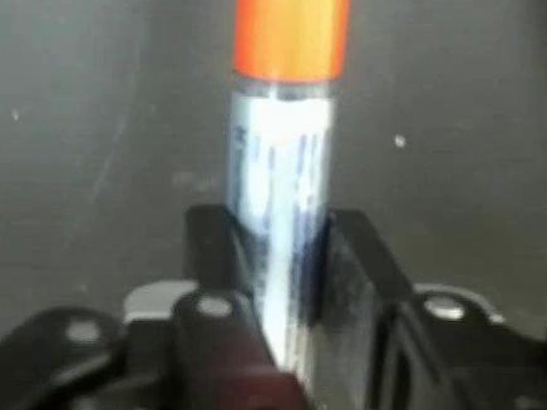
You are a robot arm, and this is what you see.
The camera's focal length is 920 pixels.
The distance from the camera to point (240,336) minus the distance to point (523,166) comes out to -13.4cm.
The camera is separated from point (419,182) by 25.1cm.
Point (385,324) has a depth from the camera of 14.1cm.
